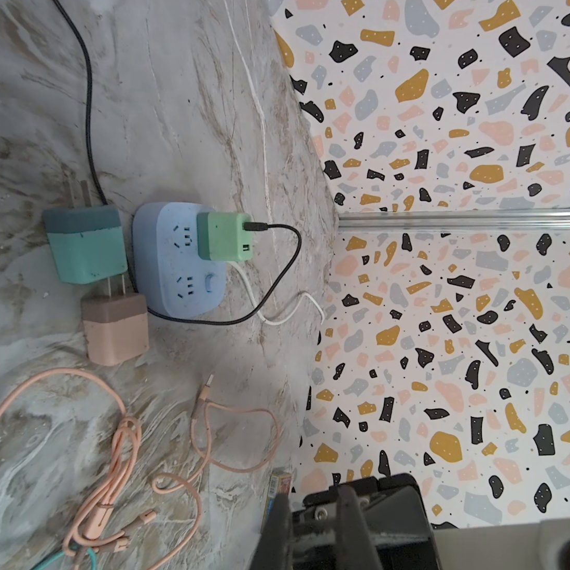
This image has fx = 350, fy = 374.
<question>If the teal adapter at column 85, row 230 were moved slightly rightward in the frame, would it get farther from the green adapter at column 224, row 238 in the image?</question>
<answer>no</answer>
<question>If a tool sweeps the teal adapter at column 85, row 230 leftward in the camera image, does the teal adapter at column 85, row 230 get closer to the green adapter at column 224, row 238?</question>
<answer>no</answer>
